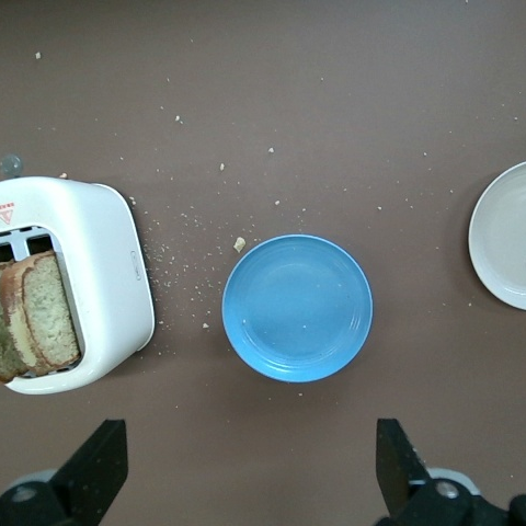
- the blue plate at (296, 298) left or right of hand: right
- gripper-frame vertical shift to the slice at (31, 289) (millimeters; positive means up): 25
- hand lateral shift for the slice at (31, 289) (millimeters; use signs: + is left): 209
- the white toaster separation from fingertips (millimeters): 375
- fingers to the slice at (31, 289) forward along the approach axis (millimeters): 210
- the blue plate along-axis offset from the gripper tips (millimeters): 415
